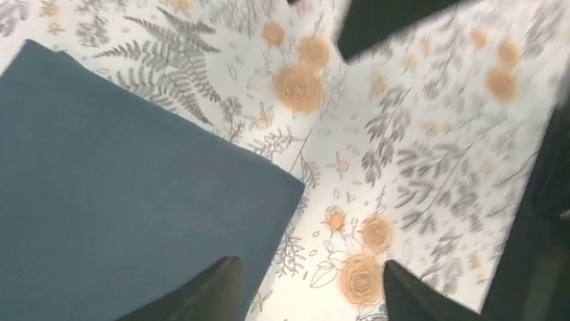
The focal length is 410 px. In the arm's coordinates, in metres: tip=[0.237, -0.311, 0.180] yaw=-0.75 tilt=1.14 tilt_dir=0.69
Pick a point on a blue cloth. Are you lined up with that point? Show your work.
Blue cloth: pixel (115, 199)
Going straight down, the gripper lands at: (250, 294)
Error right in the image ≈ -0.097 m
Error up in the image ≈ 0.063 m
Image right, in the arm's axes = (cos(yaw), sin(yaw)) = (cos(-0.75), sin(-0.75)) = (0.732, -0.682)
Image up, in the arm's axes = (-sin(yaw), cos(yaw)) = (0.682, 0.732)
Move = error right × image right + error up × image up = -0.097 × (0.732, -0.682) + 0.063 × (0.682, 0.732) = (-0.028, 0.112) m
Goal = tip + move = (0.237, -0.311) + (-0.028, 0.112) = (0.209, -0.199) m
Distance to move = √((-0.028)² + 0.112²) = 0.115 m
Lined up (within 0.02 m)? 0.115 ≥ 0.02, so no
